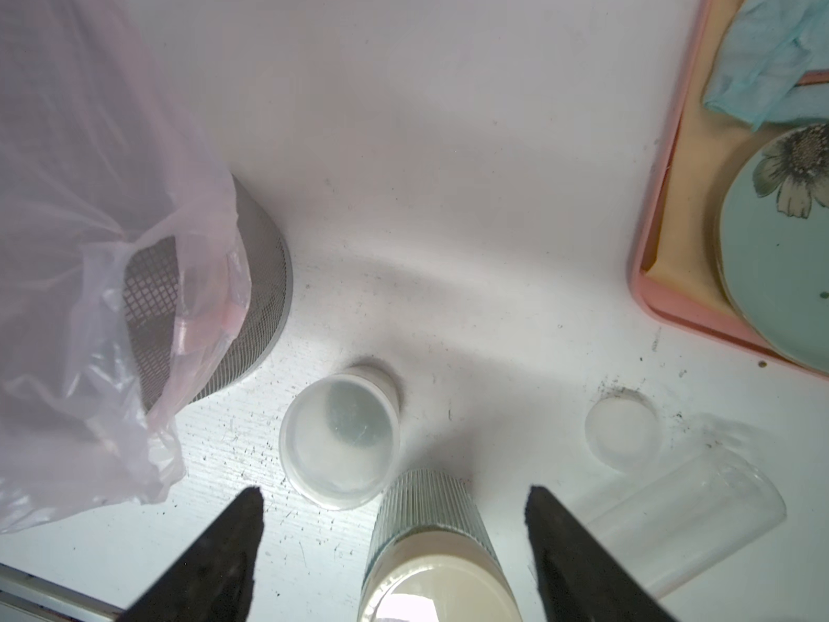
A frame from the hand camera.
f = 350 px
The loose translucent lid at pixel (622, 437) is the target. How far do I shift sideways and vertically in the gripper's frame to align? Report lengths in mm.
196 mm to the right, then 143 mm down
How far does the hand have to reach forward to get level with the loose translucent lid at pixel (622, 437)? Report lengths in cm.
16.2 cm
